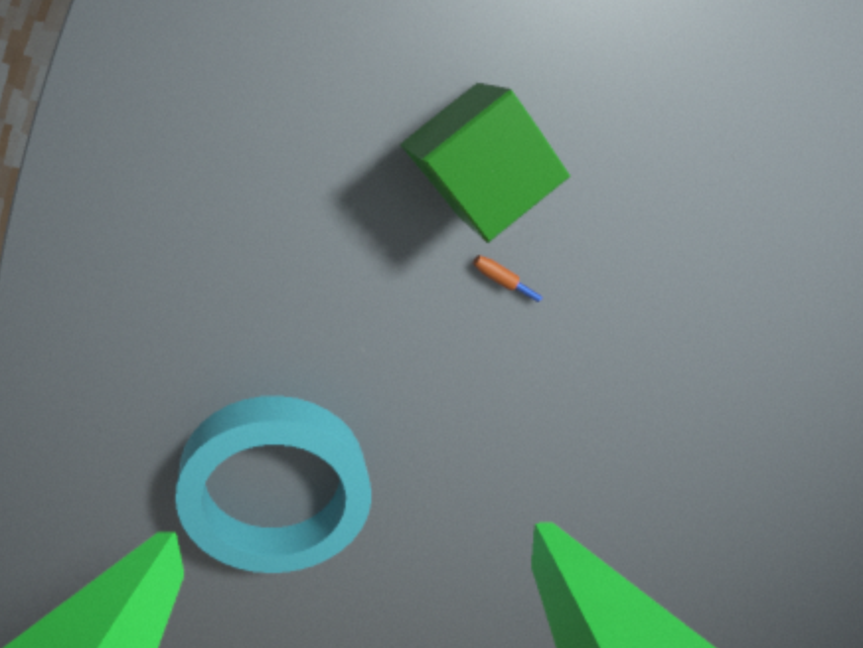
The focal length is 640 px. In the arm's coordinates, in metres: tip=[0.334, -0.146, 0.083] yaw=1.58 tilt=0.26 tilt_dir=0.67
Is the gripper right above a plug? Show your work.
Plug: at (502, 275)
Going straight down, the gripper lands at: (307, 311)
Error right in the picture ≈ 0.094 m
Error up in the picture ≈ 0.012 m
Picture right, in the arm's axes = (cos(yaw), sin(yaw)) = (cos(1.58), sin(1.58)) = (-0.009, 1.000)
Picture up, in the arm's axes = (-sin(yaw), cos(yaw)) = (-1.000, -0.009)
Move = error right × picture right + error up × picture up = 0.094 × (-0.009, 1.000) + 0.012 × (-1.000, -0.009) = (-0.013, 0.094) m
New position = tip + move = (0.334, -0.146) + (-0.013, 0.094) = (0.321, -0.052) m
Length of the move = √((-0.013)² + 0.094²) = 0.095 m
Lined up (within 0.02 m)? 0.095 ≥ 0.02, so no
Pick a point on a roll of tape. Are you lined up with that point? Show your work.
Roll of tape: at (287, 540)
Going straight down, the gripper lands at: (307, 311)
Error right in the picture ≈ -0.025 m
Error up in the picture ≈ -0.133 m
Picture right, in the arm's axes = (cos(yaw), sin(yaw)) = (cos(1.58), sin(1.58)) = (-0.009, 1.000)
Picture up, in the arm's axes = (-sin(yaw), cos(yaw)) = (-1.000, -0.009)
Move = error right × picture right + error up × picture up = -0.025 × (-0.009, 1.000) + (-0.133) × (-1.000, -0.009) = (0.133, -0.024) m
New position = tip + move = (0.334, -0.146) + (0.133, -0.024) = (0.467, -0.170) m
Length of the move = √(0.133² + (-0.024)²) = 0.135 m
Lined up (within 0.02 m)? 0.135 ≥ 0.02, so no
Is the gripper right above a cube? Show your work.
Cube: at (486, 159)
Going straight down, the gripper lands at: (307, 311)
Error right in the picture ≈ 0.073 m
Error up in the picture ≈ 0.076 m
Picture right, in the arm's axes = (cos(yaw), sin(yaw)) = (cos(1.58), sin(1.58)) = (-0.009, 1.000)
Picture up, in the arm's axes = (-sin(yaw), cos(yaw)) = (-1.000, -0.009)
Move = error right × picture right + error up × picture up = 0.073 × (-0.009, 1.000) + 0.076 × (-1.000, -0.009) = (-0.077, 0.072) m
New position = tip + move = (0.334, -0.146) + (-0.077, 0.072) = (0.257, -0.074) m
Length of the move = √((-0.077)² + 0.072²) = 0.105 m
Lined up (within 0.02 m)? 0.105 ≥ 0.02, so no
